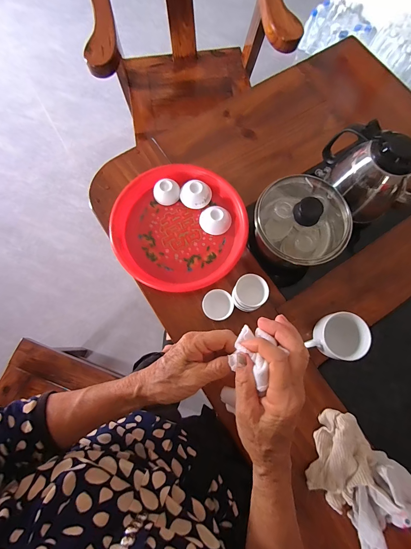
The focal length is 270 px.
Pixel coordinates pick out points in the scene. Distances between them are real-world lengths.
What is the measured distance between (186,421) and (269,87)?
29.02 inches

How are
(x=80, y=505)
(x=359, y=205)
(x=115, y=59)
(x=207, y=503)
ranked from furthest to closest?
1. (x=115, y=59)
2. (x=359, y=205)
3. (x=207, y=503)
4. (x=80, y=505)

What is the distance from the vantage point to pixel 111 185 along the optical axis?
1.893 ft

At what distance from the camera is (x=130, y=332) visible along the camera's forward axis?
119.6cm

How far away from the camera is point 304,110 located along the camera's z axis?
0.630m

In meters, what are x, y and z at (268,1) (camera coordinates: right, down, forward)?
(0.184, -0.788, 0.794)

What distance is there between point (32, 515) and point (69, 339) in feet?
3.456

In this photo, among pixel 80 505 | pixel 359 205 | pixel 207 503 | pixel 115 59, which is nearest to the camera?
pixel 80 505

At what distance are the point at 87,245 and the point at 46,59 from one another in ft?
3.731

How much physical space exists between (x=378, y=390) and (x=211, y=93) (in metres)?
1.149

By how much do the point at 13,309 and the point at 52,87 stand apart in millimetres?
1234

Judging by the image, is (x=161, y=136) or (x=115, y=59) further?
(x=115, y=59)

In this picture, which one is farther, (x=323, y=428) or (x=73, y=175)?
(x=73, y=175)

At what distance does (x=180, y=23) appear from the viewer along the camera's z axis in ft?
3.327

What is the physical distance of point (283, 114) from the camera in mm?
628

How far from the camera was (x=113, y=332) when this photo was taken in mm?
1188

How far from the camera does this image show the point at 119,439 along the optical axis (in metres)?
0.361

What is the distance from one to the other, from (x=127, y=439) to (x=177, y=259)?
300 millimetres

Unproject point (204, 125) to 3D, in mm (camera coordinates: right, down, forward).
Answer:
(-3, -339, 624)

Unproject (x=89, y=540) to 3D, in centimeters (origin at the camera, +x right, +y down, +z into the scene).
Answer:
(-9.2, 20.9, 21.6)

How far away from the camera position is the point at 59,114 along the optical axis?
1.511 meters

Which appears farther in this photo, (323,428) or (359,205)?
(359,205)

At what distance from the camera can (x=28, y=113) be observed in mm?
1484
